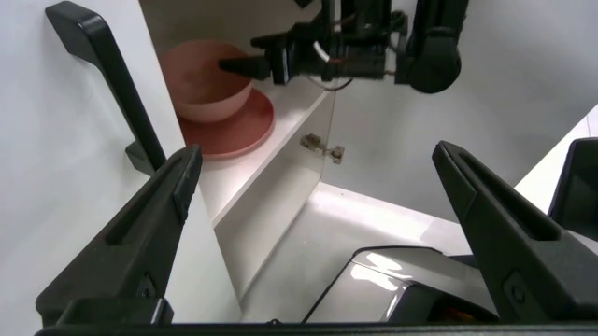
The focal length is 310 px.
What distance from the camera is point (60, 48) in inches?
5.25

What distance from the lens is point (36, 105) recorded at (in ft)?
0.44

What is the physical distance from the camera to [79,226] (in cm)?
17.7

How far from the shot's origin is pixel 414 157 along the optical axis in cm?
65.6

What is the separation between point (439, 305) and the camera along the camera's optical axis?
519 millimetres

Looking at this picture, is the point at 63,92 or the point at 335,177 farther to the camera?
the point at 335,177

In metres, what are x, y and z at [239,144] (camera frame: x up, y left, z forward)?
(0.041, 0.083, 0.438)

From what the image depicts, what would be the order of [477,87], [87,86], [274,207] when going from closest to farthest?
[87,86], [477,87], [274,207]

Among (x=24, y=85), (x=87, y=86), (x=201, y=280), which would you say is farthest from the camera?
(x=201, y=280)

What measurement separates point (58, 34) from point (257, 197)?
62.1 cm

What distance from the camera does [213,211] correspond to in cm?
38.2

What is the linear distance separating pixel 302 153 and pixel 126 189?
580 millimetres

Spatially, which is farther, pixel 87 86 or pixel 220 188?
pixel 220 188

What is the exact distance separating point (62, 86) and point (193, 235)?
0.20 m

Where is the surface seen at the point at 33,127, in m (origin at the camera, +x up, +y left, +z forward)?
(0.020, 0.117, 0.135)

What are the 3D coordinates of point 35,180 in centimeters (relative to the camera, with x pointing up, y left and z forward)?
(-0.4, 12.4, 14.5)

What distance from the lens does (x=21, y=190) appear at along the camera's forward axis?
14.2cm

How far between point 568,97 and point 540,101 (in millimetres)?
35

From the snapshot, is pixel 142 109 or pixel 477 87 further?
pixel 477 87

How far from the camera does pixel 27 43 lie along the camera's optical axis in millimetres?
123

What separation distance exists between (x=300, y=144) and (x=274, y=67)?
354mm

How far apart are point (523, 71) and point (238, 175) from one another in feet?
1.52

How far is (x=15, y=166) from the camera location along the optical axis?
0.14m
